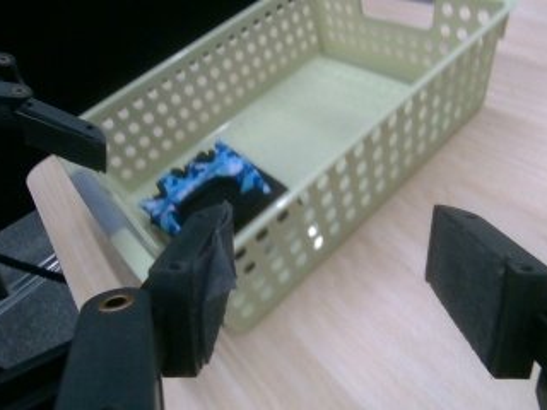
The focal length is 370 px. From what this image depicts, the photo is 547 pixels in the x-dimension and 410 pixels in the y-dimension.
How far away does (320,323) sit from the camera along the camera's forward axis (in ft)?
0.748

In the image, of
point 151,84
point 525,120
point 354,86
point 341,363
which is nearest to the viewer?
point 341,363

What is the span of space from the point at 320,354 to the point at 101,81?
1.170 m

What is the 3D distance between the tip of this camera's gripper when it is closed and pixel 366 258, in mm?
145

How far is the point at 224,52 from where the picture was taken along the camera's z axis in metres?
0.351

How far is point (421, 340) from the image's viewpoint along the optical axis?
8.01 inches

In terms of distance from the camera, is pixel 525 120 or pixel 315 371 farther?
pixel 525 120

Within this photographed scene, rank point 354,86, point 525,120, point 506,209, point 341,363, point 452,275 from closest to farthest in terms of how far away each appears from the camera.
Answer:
1. point 452,275
2. point 341,363
3. point 506,209
4. point 525,120
5. point 354,86

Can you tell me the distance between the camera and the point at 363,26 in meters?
0.351

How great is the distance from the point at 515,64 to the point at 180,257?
365mm

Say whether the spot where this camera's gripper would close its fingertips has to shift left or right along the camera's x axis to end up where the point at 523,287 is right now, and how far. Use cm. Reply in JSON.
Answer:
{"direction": "right", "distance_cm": 3.1}

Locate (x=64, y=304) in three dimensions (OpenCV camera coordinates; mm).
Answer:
(-670, 322, 1231)

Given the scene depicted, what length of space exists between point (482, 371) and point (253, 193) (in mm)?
180

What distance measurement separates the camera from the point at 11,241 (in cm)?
151.5

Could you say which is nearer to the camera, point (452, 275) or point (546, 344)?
point (546, 344)

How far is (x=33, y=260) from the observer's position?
1.399 metres

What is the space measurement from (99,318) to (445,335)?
0.638 ft

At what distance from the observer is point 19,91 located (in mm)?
184

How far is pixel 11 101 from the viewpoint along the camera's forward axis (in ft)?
0.587

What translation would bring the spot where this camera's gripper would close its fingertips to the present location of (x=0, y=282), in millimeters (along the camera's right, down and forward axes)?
(-115, 22, 29)

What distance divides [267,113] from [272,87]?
41mm

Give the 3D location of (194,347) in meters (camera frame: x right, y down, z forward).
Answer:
(-0.014, 0.026, 0.069)

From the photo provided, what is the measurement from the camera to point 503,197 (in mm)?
242

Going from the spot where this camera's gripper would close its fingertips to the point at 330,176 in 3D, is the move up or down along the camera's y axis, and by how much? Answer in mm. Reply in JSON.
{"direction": "up", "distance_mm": 22}

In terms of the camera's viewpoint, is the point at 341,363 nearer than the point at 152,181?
Yes

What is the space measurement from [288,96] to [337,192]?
0.649 feet

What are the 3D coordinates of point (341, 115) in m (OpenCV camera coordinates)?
(0.063, -0.083, 0.341)
